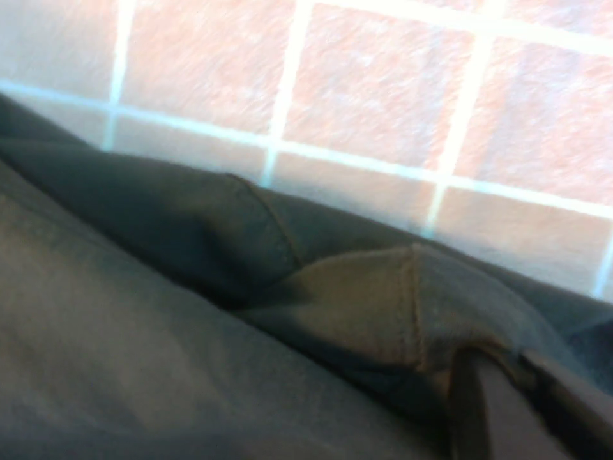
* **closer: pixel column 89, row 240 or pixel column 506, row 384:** pixel column 506, row 384
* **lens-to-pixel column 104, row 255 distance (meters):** 0.154
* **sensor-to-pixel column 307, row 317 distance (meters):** 0.143
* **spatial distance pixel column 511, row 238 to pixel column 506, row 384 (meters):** 0.069
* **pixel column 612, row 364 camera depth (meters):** 0.151
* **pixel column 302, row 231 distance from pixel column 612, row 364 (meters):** 0.086
